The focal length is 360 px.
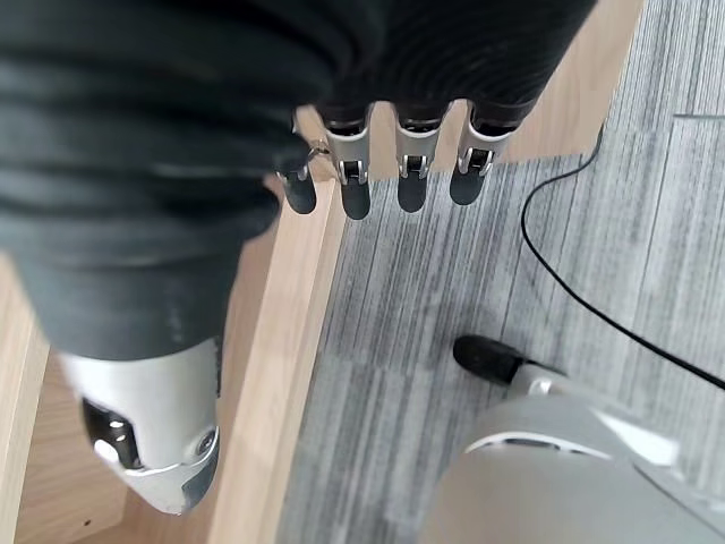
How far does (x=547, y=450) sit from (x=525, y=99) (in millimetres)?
155

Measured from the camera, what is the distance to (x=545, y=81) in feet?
0.25

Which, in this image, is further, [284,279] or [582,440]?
[284,279]

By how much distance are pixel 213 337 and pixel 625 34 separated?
0.45 meters

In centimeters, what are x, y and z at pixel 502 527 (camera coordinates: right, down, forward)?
(5.8, 8.8, 13.2)

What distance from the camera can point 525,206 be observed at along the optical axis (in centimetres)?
59.0

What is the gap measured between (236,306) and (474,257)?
0.47m

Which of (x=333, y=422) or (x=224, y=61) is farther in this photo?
(x=333, y=422)

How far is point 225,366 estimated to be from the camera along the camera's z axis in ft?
2.39

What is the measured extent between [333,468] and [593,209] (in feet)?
2.08

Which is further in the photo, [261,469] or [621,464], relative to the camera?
[261,469]

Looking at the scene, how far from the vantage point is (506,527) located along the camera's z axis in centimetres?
13.0

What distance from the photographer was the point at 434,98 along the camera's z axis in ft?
0.26

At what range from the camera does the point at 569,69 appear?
0.37 m

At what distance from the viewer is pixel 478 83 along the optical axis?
74 mm

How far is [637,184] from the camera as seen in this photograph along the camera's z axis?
0.54m

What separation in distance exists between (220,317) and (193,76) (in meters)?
0.04

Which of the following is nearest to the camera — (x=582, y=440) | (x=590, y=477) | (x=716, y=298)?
(x=590, y=477)

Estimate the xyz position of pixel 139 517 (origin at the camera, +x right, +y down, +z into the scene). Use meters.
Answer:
(-0.428, 0.473, 0.740)

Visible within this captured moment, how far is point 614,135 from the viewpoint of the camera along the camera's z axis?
55.8 centimetres

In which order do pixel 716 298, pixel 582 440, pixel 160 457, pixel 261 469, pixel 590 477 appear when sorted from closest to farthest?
pixel 160 457 → pixel 590 477 → pixel 582 440 → pixel 716 298 → pixel 261 469

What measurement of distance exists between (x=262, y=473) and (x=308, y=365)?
215mm

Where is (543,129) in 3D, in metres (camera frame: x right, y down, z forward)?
(0.266, -0.216, 0.479)
